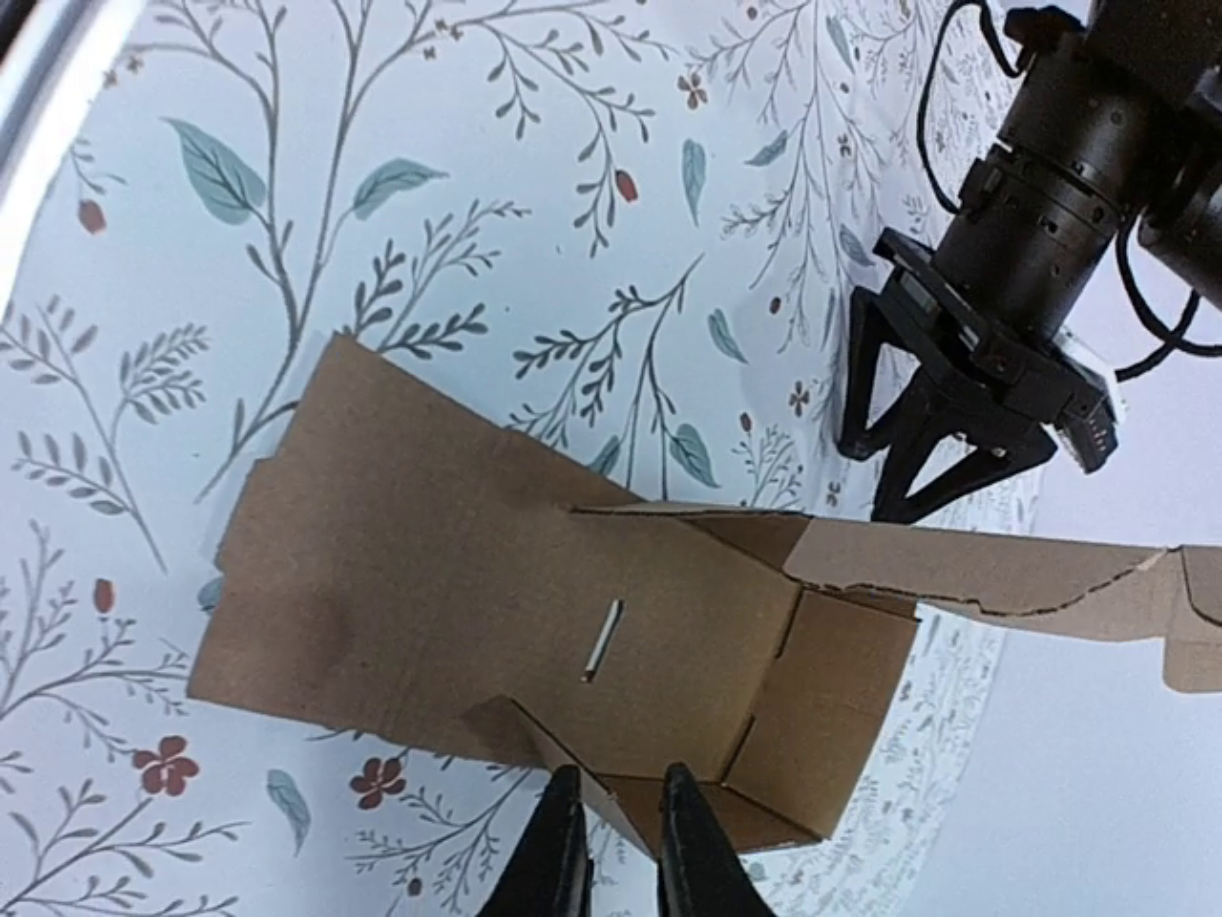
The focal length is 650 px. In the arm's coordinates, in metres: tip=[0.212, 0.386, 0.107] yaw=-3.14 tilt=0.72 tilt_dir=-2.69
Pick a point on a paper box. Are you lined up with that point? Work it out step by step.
Paper box: at (443, 587)
Where the gripper would land if it went straight down: (400, 614)
Offset right in the picture ≈ 0.014 m
Offset up in the picture ≈ 0.006 m
Picture right, in the arm's axes = (cos(yaw), sin(yaw)) = (cos(-3.14), sin(-3.14)) = (-1.000, -0.002)
Picture up, in the arm's axes = (-sin(yaw), cos(yaw)) = (0.002, -1.000)
Move = offset right × picture right + offset up × picture up = 0.014 × (-1.000, -0.002) + 0.006 × (0.002, -1.000) = (-0.014, -0.006) m
Target = tip + move = (0.212, 0.386) + (-0.014, -0.006) = (0.198, 0.380) m
Length of the move = √((-0.014)² + (-0.006)²) = 0.015 m
Lined up (within 0.02 m)? 0.015 < 0.02, so yes
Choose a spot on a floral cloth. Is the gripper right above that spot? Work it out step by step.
Floral cloth: at (600, 214)
Where the gripper would land if it went straight down: (400, 614)
Offset right in the picture ≈ 0.070 m
Offset up in the picture ≈ 0.113 m
Picture right, in the arm's axes = (cos(yaw), sin(yaw)) = (cos(-3.14), sin(-3.14)) = (-1.000, -0.002)
Picture up, in the arm's axes = (-sin(yaw), cos(yaw)) = (0.002, -1.000)
Move = offset right × picture right + offset up × picture up = 0.070 × (-1.000, -0.002) + 0.113 × (0.002, -1.000) = (-0.070, -0.113) m
Target = tip + move = (0.212, 0.386) + (-0.070, -0.113) = (0.142, 0.273) m
Length of the move = √((-0.070)² + (-0.113)²) = 0.133 m
Lined up (within 0.02 m)? 0.133 ≥ 0.02, so no
